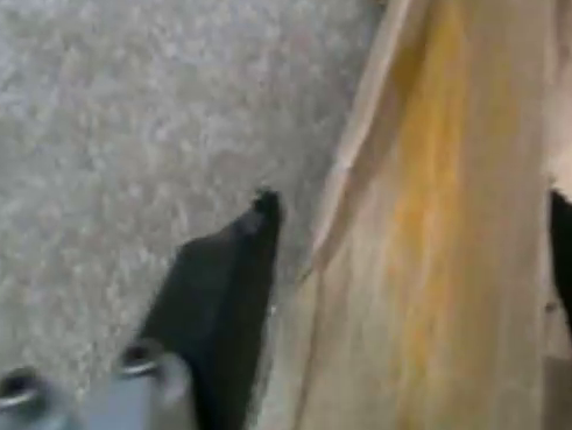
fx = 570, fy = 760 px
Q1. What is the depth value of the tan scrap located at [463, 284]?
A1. Its depth is about 0.11 m.

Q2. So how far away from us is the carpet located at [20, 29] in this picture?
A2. 0.18 m from the camera.

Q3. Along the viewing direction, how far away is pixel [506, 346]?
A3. About 0.10 m.

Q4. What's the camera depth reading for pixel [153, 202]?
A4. Somewhere near 0.16 m.

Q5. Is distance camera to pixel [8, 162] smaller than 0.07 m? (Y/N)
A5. N

